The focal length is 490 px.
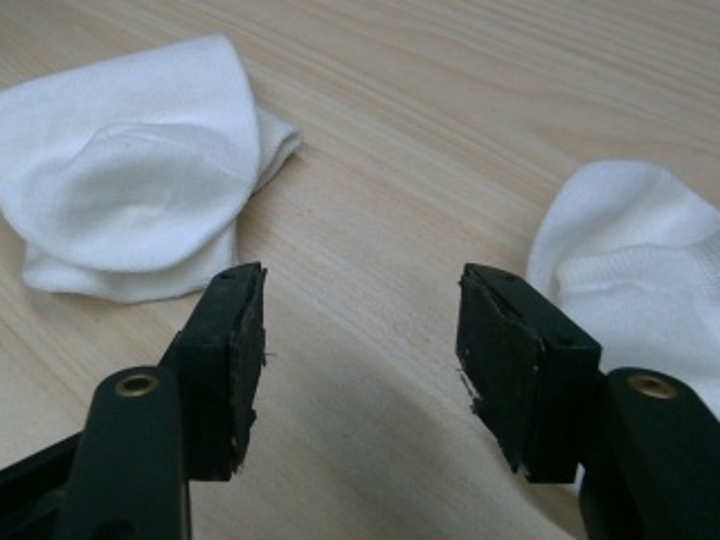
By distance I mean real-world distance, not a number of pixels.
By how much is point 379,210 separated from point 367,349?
48 millimetres

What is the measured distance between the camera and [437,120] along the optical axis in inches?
7.14

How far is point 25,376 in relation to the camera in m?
0.123

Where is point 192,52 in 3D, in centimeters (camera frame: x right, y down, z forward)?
(-5.5, -7.1, 15.5)

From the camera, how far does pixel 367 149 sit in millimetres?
172

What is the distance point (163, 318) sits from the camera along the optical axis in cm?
13.5

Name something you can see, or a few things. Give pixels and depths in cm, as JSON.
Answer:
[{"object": "folded sock", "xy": [129, 169], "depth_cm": 12.9}]

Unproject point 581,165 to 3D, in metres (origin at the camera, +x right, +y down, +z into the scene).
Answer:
(0.075, -0.036, 0.173)

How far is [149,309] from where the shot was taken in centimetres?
13.6

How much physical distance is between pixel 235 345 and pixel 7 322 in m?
0.101

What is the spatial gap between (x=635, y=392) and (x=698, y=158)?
0.148 m

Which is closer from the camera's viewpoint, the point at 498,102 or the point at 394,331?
the point at 394,331

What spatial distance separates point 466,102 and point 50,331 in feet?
0.526

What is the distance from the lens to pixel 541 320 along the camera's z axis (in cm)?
7.5

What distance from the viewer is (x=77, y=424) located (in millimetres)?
118

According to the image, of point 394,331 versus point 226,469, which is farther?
point 394,331

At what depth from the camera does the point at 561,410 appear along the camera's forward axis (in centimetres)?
7.1

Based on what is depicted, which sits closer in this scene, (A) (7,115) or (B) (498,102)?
(A) (7,115)
